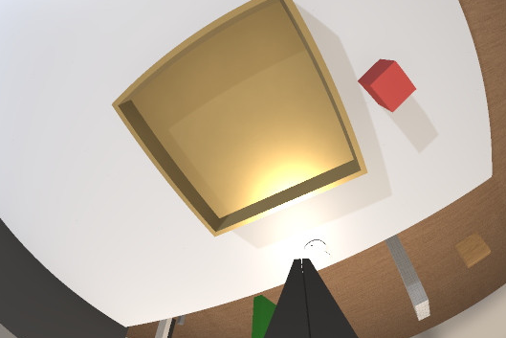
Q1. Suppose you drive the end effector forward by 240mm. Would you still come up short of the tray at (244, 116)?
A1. no

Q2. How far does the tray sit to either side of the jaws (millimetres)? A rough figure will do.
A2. left: 46mm

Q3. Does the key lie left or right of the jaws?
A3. right

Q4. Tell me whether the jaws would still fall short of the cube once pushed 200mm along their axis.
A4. no

